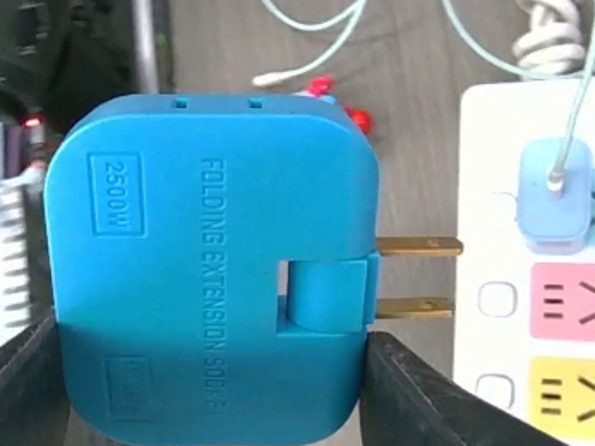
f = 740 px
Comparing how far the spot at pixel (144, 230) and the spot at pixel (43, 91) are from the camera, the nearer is the spot at pixel (144, 230).
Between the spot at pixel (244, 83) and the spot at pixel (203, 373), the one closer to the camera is the spot at pixel (203, 373).
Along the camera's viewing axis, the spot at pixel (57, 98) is 39.6 cm out.
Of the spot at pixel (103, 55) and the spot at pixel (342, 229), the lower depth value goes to the spot at pixel (342, 229).
